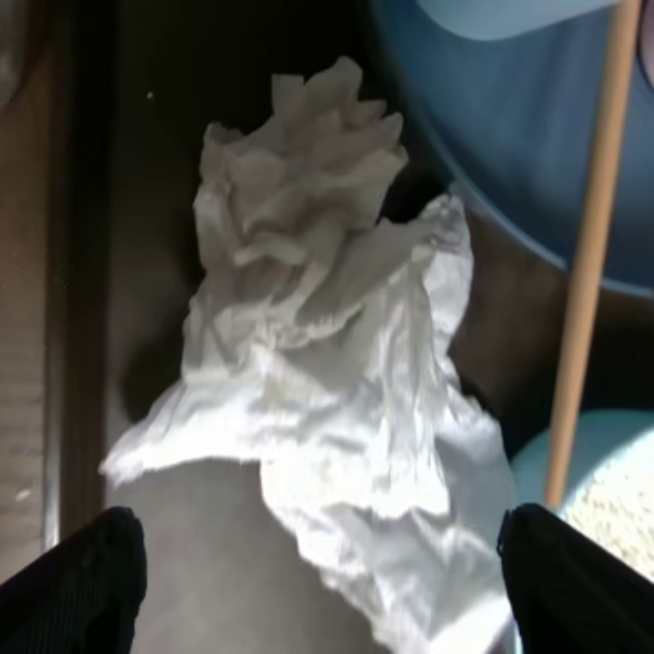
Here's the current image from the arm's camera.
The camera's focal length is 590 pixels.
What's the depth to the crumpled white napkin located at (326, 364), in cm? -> 15.6 centimeters.
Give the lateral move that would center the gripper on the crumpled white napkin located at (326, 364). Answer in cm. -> Right: 0.3 centimeters.
